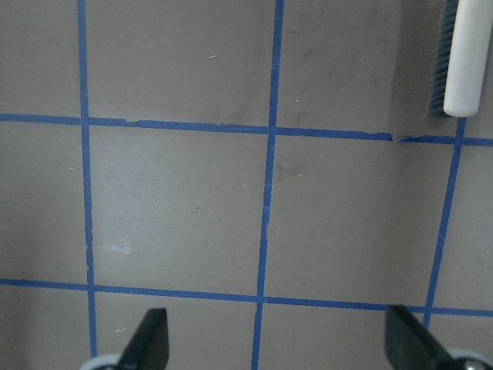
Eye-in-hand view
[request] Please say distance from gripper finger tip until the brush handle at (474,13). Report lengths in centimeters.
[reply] The fingertips are 38.8 cm from the brush handle at (474,13).
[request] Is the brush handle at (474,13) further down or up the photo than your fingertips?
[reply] The brush handle at (474,13) is further up in the photo.
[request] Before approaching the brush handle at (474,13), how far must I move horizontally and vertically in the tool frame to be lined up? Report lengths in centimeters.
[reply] The alignment correction needed for the brush handle at (474,13) in the tool frame is 22.2 cm to the right and 21.5 cm up.
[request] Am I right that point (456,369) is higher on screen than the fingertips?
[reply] No.
